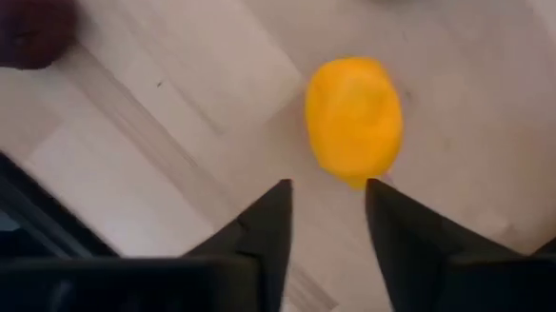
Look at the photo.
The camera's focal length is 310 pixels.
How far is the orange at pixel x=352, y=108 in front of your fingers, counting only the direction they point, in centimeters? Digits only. 5.7
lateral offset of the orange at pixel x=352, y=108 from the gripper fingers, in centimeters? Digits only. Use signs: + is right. +1.5
